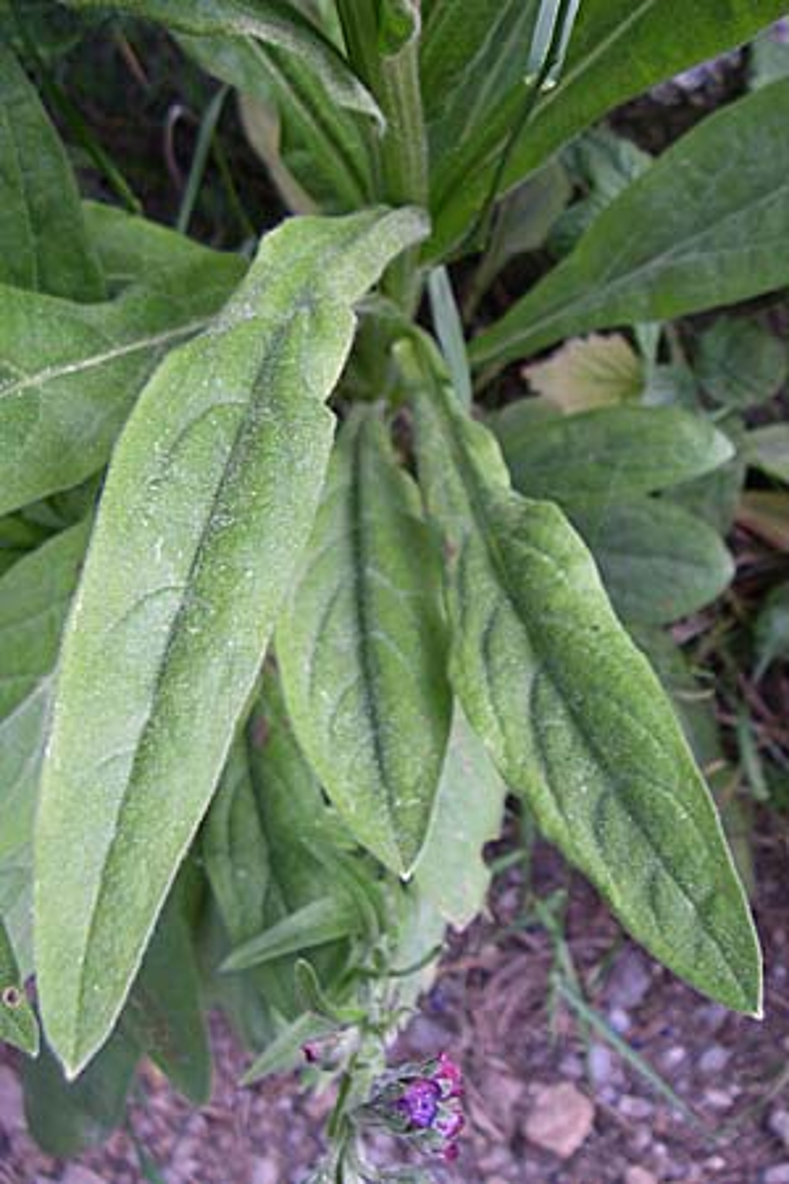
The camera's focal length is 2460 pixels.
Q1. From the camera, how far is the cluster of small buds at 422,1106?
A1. Approximately 49.5 cm.

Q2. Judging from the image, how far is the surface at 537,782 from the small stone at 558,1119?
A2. Approximately 23.2 cm.

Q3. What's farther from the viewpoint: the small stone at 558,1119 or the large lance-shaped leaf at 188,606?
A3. The small stone.

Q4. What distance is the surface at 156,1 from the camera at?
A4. Approximately 48.2 cm.

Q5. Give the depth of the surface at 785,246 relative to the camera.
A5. Approximately 57.7 cm.

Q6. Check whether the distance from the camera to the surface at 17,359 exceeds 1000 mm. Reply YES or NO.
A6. NO.

